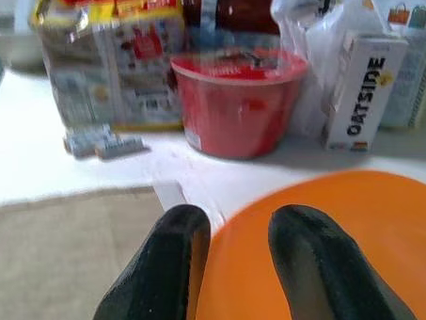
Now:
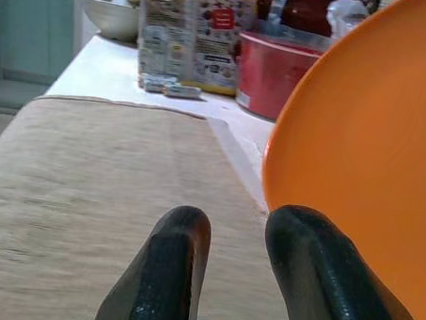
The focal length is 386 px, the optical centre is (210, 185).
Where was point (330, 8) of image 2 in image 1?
[274, 6]
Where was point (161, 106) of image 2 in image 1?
[96, 188]
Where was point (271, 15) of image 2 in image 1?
[203, 21]
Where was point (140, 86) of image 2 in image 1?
[67, 149]
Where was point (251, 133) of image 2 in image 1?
[212, 194]
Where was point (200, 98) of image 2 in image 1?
[143, 146]
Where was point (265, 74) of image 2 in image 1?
[213, 112]
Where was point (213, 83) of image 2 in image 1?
[153, 120]
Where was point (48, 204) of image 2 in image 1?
out of view
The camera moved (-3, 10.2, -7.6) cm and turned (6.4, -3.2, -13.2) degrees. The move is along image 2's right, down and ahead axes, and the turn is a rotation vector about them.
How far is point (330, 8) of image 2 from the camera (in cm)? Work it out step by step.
Match in image 1: (274, 6)
Lens distortion: small
Corrected for the turn = (274, 6) rotated by (-6.4, 3.2, 13.2) degrees = (327, 75)
Parallax in y = 75 − 8 = 67 px
Pixels from centre = 75 − 185 = -110 px
Depth = (focal length × move down − pixels from centre × move ahead) / parallax = (386 × 10.2 − (-110) × (-7.6)) / 67 = (3937.2 − 836) / 67 = 3101.2 / 67 = 46.3 cm
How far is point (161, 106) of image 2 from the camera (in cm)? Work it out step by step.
Match in image 1: (96, 188)
Lens distortion: small
Corrected for the turn = (96, 188) rotated by (-6.4, 3.2, 13.2) degrees = (116, 207)
Parallax in y = 207 − 106 = 101 px
Pixels from centre = 207 − 185 = 22 px
Depth = (focal length × move down − pixels from centre × move ahead) / parallax = (386 × 10.2 − 22 × (-7.6)) / 101 = (3937.2 − (-167.2)) / 101 = 4104.4 / 101 = 40.6 cm
